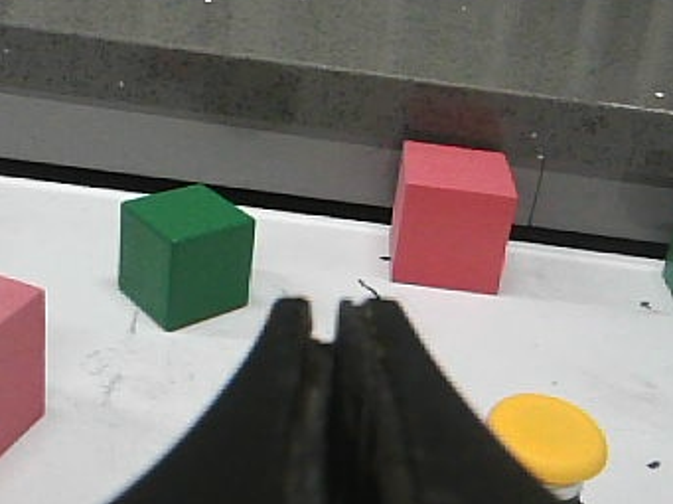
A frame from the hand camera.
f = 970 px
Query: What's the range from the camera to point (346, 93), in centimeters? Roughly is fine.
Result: 56 centimeters
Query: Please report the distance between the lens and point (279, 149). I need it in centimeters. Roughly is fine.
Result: 58 centimeters
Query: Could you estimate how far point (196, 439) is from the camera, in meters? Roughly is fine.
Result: 0.09 meters
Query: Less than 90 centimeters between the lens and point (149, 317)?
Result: yes
